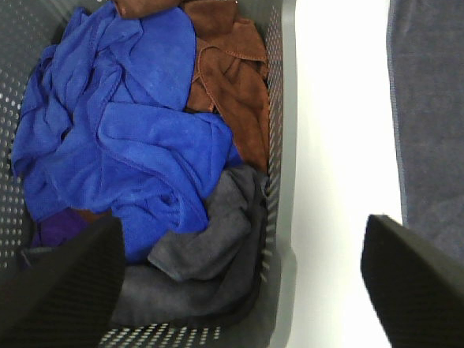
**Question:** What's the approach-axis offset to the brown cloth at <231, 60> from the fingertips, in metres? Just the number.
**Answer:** 0.333

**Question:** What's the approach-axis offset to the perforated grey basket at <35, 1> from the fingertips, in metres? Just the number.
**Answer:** 0.327

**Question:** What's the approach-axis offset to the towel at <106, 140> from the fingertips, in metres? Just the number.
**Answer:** 0.258

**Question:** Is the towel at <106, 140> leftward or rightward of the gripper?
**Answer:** left

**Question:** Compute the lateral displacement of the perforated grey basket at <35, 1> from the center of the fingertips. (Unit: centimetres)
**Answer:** 20.7 left

